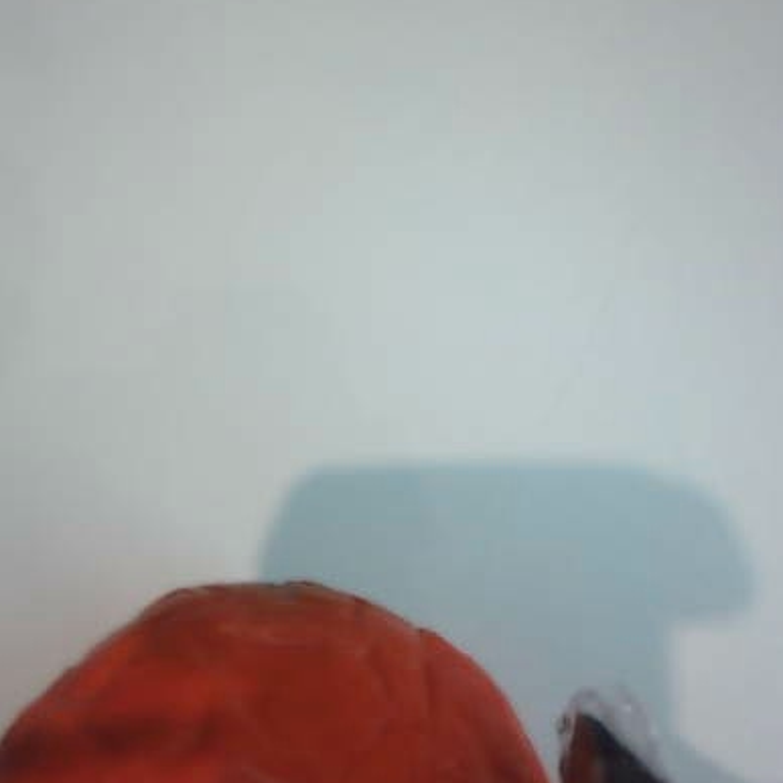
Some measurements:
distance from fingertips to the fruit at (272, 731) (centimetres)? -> About 0.6 cm
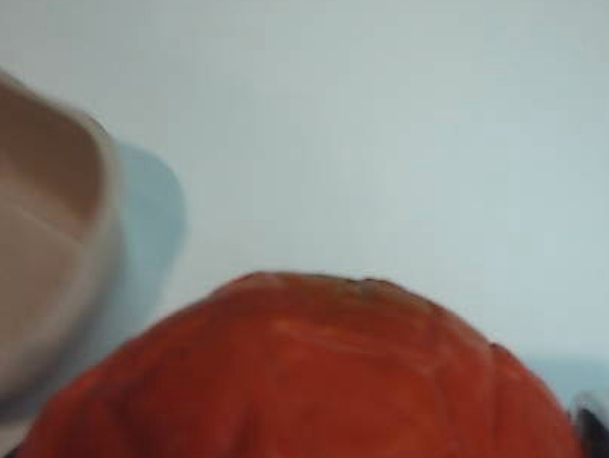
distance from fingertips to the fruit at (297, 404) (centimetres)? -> About 3.1 cm
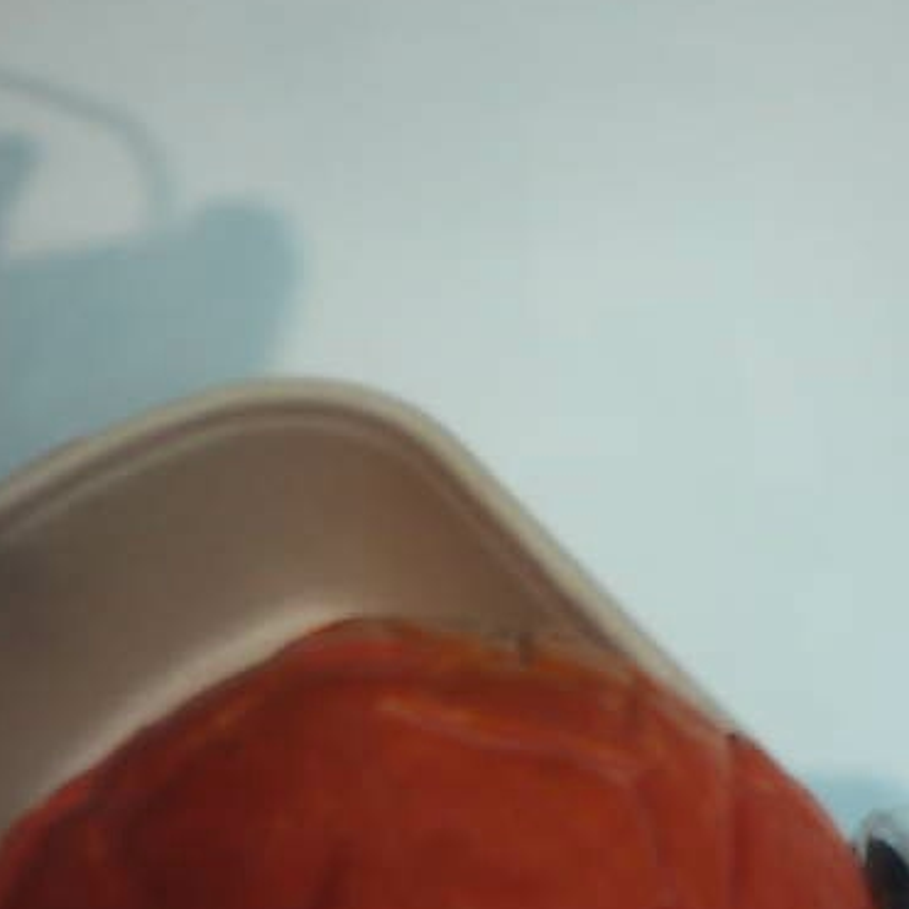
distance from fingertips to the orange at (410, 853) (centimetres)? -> About 3.2 cm
